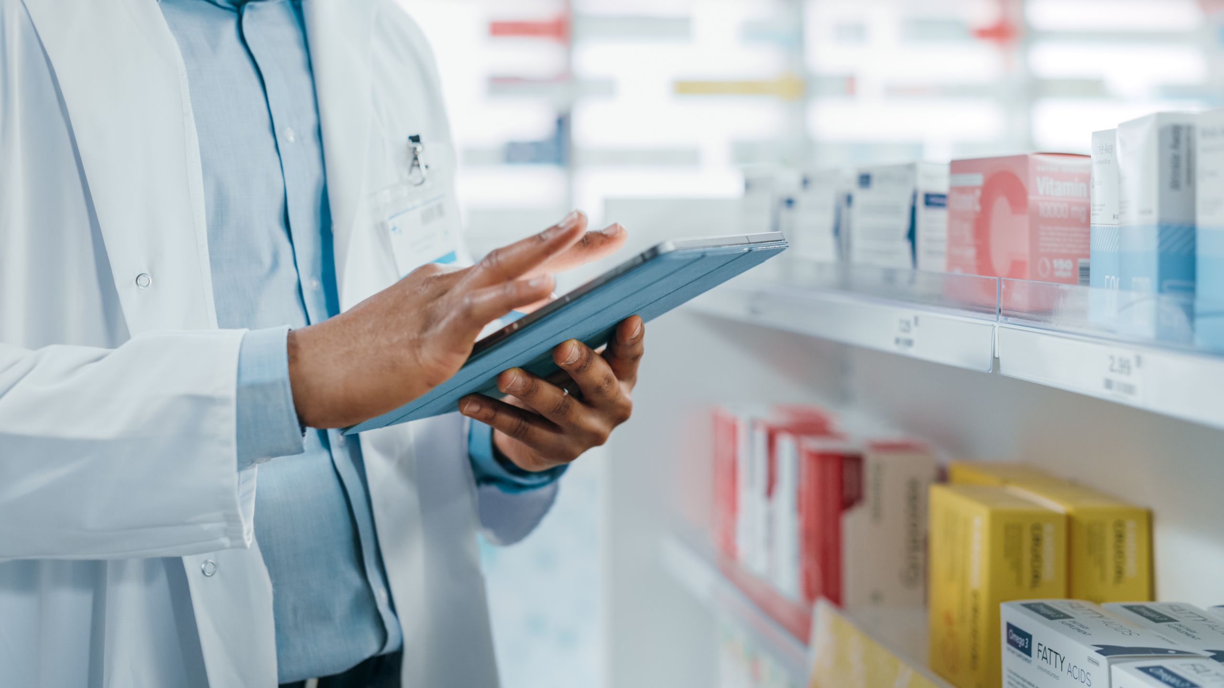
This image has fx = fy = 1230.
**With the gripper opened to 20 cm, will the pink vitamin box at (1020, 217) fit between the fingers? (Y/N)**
Y

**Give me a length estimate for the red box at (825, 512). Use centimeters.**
around 13.2 cm

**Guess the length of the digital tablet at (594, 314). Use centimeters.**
24.5 cm or so.

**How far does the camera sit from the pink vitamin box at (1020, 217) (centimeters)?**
Its depth is about 71.8 cm.

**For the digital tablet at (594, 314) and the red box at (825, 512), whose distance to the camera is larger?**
The more distant is the red box.

